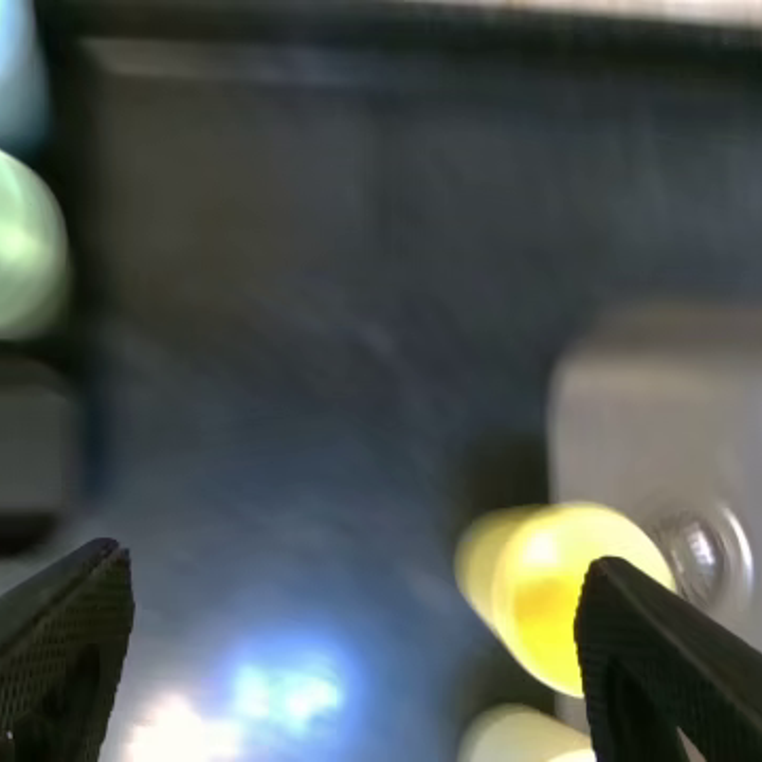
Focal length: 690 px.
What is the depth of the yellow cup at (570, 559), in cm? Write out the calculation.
True size ~ 7.6 cm
Endpoints: (501, 638), (615, 510)
Size in pixels = sqrt((615 - 501)**2 + (638 - 510)**2) = 171 px
Depth = focal length * true size / size in pixels = 690 * 7.6 / 171 = 30.7 cm
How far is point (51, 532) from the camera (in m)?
0.330
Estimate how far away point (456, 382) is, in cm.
37.9
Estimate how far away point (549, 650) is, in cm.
27.9
